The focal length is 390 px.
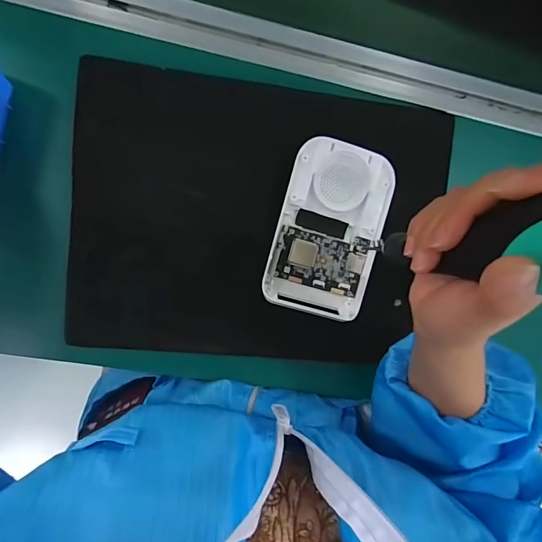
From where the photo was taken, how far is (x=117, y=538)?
17.1 cm

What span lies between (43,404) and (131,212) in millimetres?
411

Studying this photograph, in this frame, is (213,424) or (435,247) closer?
(435,247)

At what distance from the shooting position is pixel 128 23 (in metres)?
0.35

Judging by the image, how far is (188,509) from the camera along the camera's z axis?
18.9cm

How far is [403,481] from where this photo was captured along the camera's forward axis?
246 millimetres

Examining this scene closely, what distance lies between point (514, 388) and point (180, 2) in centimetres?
44.2

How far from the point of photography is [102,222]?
1.150 ft

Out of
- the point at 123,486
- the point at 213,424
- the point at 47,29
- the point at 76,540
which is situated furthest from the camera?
the point at 47,29

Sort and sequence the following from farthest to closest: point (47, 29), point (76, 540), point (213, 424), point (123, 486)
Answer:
point (47, 29)
point (213, 424)
point (123, 486)
point (76, 540)

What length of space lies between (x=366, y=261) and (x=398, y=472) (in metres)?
0.18

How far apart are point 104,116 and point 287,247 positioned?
0.643 ft

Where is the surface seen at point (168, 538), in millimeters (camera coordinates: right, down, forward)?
(-49, 129, 176)

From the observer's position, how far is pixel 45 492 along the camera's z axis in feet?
0.58

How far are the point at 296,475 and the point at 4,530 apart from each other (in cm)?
15.0

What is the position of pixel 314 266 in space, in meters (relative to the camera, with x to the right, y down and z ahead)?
(0.040, -0.003, 0.363)

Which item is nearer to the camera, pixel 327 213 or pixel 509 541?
pixel 509 541

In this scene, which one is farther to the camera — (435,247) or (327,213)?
(327,213)

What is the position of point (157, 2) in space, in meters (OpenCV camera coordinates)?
(-0.106, -0.247, 0.370)

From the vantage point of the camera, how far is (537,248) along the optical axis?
0.16m

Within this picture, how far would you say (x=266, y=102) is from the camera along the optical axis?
37.6 centimetres

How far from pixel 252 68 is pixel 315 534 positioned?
1.238 ft

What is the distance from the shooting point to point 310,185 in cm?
36.0
